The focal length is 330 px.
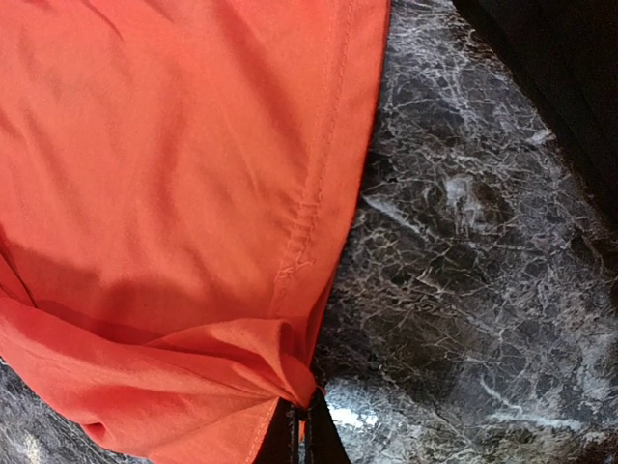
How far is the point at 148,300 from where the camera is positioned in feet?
0.404

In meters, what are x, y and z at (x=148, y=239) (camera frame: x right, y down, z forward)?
(-0.060, 0.003, 0.121)

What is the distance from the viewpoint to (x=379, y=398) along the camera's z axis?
0.350 feet

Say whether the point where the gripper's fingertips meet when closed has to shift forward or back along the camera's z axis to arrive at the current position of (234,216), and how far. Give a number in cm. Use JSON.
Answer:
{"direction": "forward", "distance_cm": 1.9}

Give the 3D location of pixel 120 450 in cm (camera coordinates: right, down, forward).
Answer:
(-9.0, 10.9, 12.4)

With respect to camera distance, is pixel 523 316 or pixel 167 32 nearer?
pixel 523 316

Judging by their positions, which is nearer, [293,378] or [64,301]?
[293,378]

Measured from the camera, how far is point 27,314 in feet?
0.464

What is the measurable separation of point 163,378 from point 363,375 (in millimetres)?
76

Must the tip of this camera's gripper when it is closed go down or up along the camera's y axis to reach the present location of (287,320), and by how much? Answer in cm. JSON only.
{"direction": "up", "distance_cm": 2.3}

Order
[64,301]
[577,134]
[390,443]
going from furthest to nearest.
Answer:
[64,301]
[390,443]
[577,134]

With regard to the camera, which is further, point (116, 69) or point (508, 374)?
point (116, 69)

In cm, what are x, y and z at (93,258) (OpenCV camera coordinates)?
(-9.5, 1.2, 13.2)

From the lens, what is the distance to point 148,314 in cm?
12.4

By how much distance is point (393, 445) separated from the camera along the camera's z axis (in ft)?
0.348

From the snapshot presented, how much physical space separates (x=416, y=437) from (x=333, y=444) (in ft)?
0.206

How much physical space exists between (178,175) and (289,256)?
5.2cm

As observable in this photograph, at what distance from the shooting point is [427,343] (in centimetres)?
10.2

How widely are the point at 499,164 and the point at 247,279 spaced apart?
3.67 inches

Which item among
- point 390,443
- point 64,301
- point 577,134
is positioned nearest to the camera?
point 577,134

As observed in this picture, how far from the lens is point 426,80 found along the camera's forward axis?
0.317ft

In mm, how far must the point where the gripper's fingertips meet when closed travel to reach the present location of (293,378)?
8

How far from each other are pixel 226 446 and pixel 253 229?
0.090m

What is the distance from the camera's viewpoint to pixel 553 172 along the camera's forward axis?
8.7cm

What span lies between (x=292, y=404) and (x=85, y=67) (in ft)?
0.579

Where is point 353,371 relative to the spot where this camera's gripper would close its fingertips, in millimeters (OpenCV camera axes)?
(18, -3, 15)

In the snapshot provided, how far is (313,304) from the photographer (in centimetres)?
10.5
